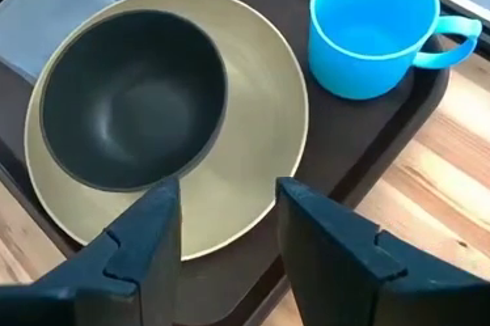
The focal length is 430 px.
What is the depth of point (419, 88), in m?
0.36
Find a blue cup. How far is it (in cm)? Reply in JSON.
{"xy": [376, 20], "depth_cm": 35.8}
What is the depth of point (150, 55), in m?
0.37
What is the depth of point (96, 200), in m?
0.37
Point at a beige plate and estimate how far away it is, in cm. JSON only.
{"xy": [254, 153], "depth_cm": 36.5}
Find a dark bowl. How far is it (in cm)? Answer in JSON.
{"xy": [135, 92], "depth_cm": 38.5}
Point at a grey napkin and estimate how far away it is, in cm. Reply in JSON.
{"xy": [33, 20], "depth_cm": 46.2}
